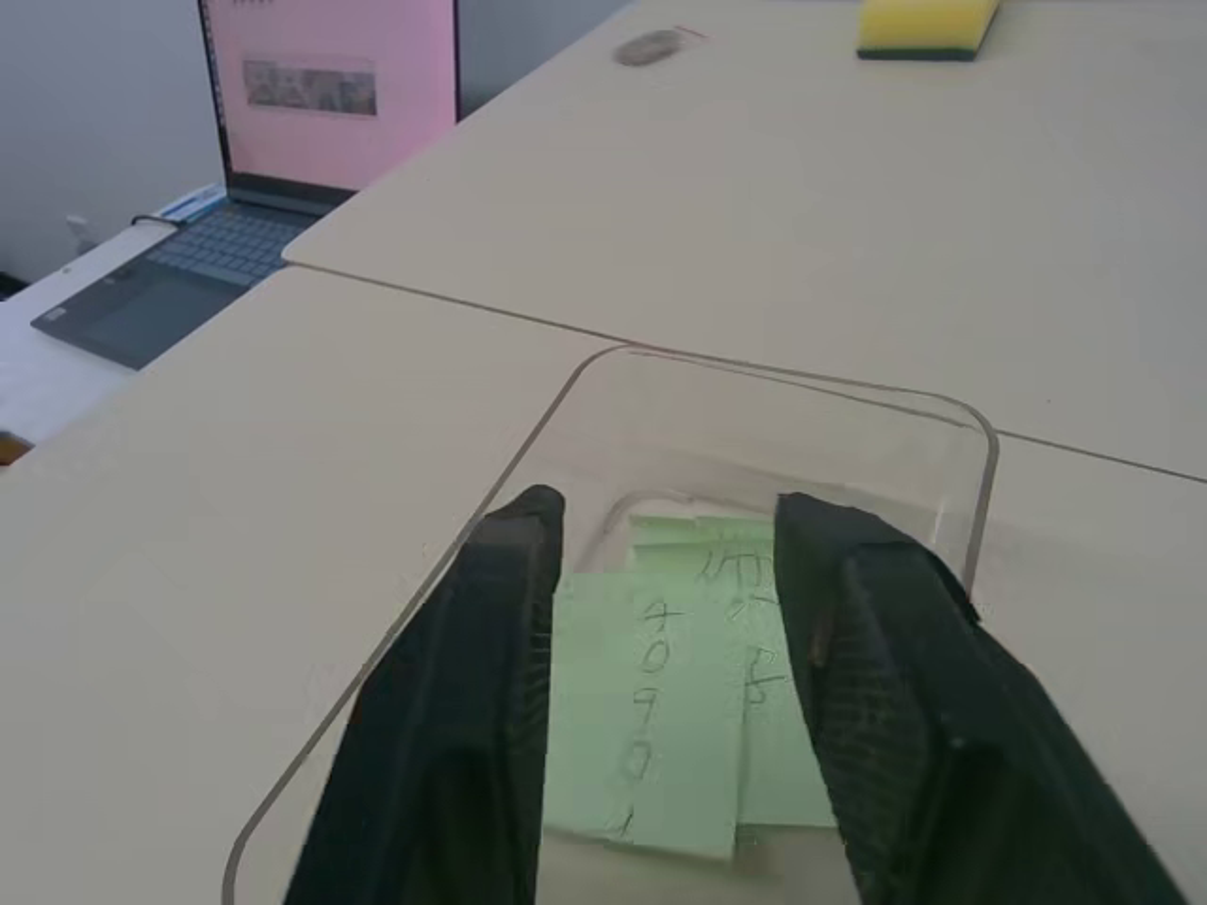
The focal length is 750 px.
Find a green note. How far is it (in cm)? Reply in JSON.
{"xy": [644, 768], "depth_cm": 17.4}
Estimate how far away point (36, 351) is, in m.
0.71
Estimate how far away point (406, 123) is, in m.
0.72
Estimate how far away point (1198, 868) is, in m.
0.14
